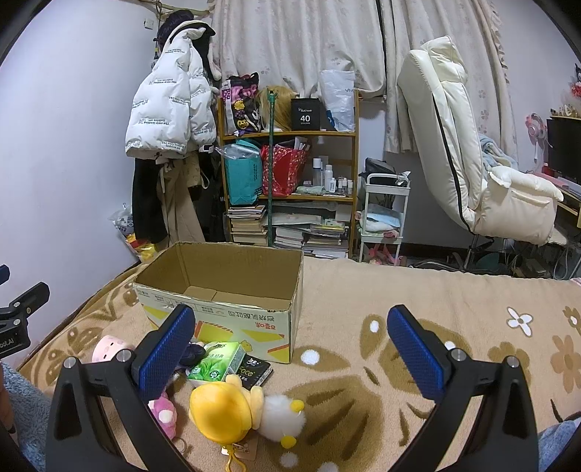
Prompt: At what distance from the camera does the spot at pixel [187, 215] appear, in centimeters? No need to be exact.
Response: 115

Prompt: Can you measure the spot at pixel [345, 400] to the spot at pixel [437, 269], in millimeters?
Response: 1205

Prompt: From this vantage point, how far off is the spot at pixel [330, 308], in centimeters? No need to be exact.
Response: 40

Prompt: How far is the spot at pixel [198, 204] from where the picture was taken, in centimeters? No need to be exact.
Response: 122

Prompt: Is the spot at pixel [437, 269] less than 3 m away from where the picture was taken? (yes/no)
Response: yes

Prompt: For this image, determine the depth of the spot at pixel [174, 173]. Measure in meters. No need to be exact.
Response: 1.05

